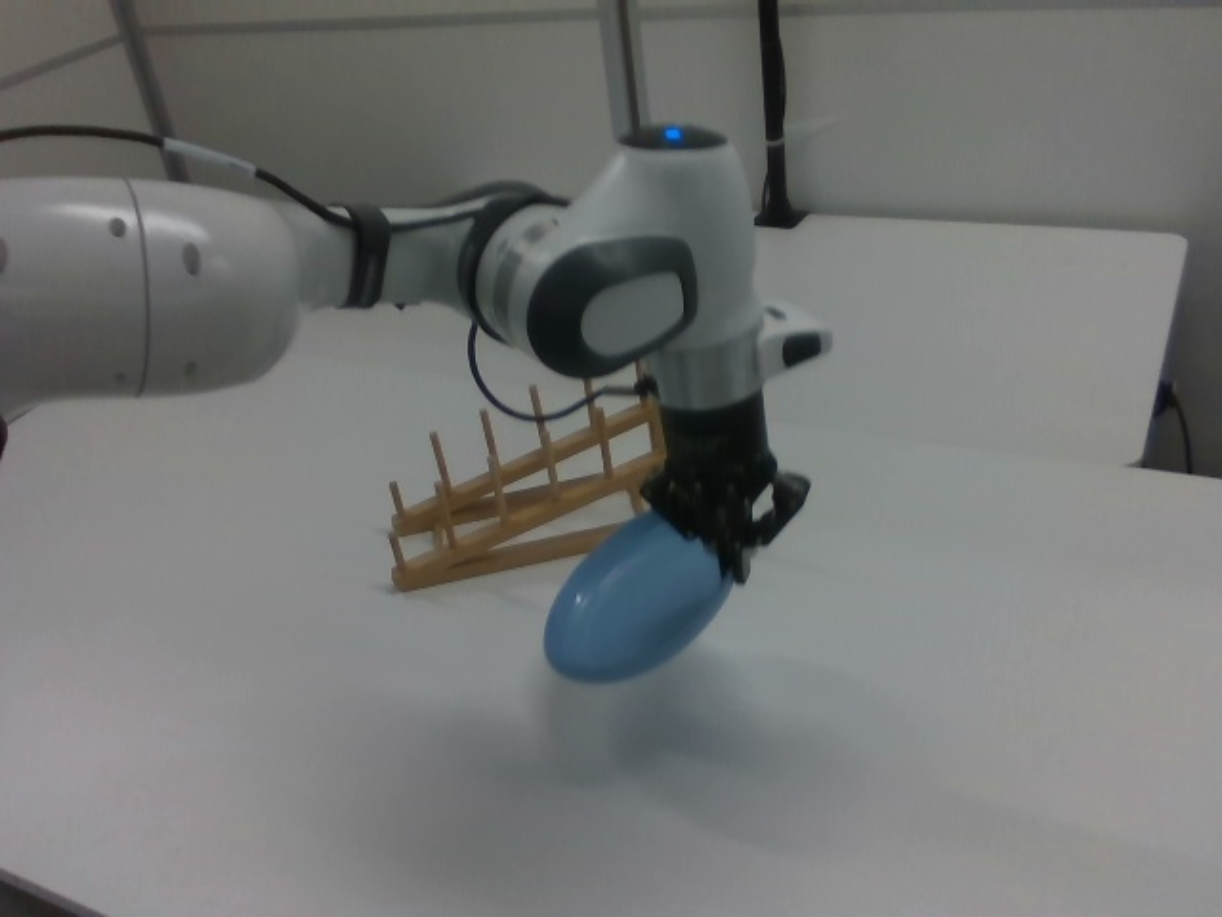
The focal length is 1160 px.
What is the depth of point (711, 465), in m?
0.803
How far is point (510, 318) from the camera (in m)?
0.695
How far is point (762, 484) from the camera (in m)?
0.829
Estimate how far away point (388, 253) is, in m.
0.723
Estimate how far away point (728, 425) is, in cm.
78.7
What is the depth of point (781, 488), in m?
0.833
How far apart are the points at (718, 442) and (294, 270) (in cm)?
31.8
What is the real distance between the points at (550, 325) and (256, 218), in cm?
17.6
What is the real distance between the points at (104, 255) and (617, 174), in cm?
29.5
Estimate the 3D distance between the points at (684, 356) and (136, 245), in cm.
34.4
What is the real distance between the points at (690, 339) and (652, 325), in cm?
5.6
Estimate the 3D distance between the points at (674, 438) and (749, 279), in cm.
12.5
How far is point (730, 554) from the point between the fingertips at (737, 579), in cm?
2.8
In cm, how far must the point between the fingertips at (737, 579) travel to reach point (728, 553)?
3.4
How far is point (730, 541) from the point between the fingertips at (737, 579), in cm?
4.9
